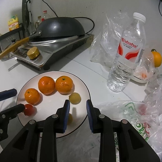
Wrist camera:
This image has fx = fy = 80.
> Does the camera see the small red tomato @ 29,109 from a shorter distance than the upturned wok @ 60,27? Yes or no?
yes
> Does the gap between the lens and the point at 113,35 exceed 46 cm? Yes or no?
no
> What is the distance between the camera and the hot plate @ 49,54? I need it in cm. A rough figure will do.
roughly 20 cm
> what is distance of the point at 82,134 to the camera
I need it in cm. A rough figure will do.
roughly 13 cm
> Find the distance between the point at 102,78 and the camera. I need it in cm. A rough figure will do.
roughly 26 cm
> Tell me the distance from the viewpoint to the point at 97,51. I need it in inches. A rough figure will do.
roughly 11 in
